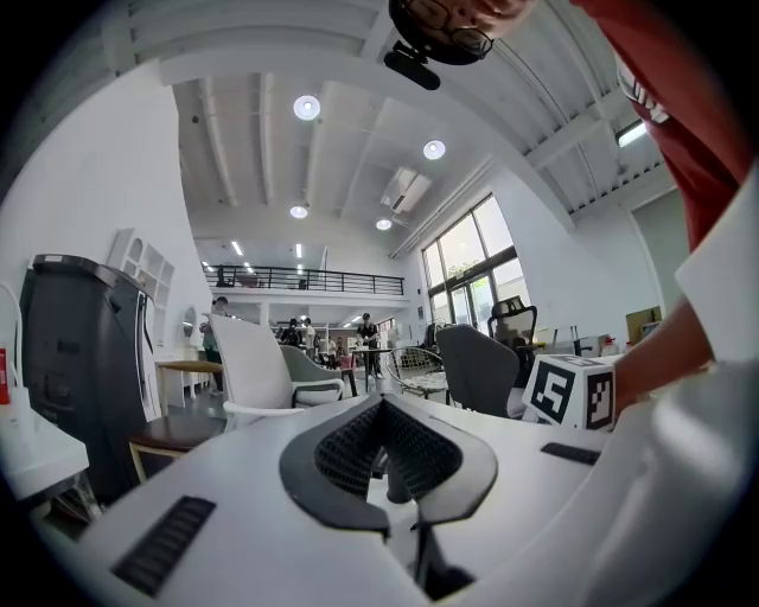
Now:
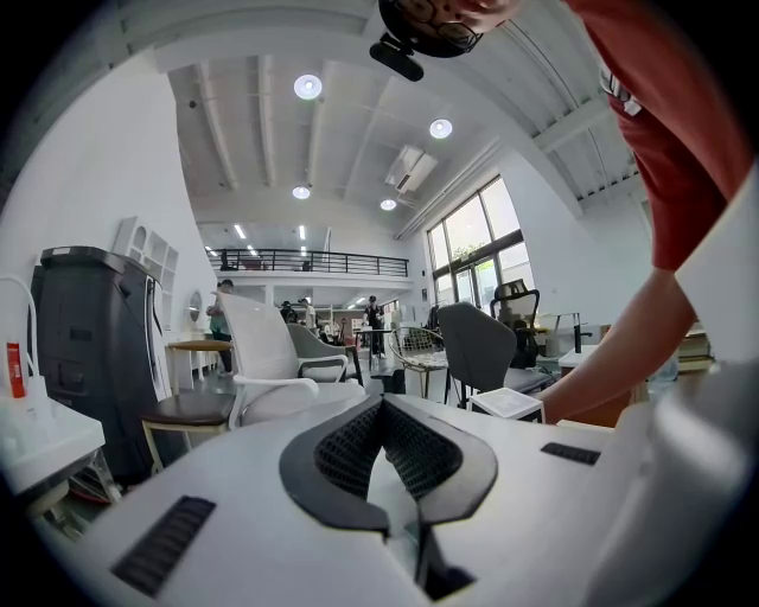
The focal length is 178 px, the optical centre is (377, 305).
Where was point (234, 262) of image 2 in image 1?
[230, 279]
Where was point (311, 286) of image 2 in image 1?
[307, 304]
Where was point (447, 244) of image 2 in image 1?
[442, 263]
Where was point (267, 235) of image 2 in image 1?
[264, 252]
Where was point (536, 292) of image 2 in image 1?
[533, 308]
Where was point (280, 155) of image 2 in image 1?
[279, 175]
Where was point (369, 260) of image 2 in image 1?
[365, 278]
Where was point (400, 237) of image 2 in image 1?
[395, 256]
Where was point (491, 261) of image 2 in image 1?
[486, 278]
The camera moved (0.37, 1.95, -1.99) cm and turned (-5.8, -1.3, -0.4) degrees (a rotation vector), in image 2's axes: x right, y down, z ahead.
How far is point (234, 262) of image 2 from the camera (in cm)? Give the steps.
Match in image 1: (230, 279)
Lens distortion: too large to triangulate
Depth by eye ≈ 484.6 cm
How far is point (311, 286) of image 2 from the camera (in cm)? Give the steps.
Match in image 1: (307, 304)
Lens distortion: small
Corrected for the turn = (307, 304) rotated by (5.8, 1.3, 0.4) degrees = (311, 286)
Disparity in x = 311 − 311 = 0 px, too small to triangulate
Depth by eye ≈ 548.8 cm
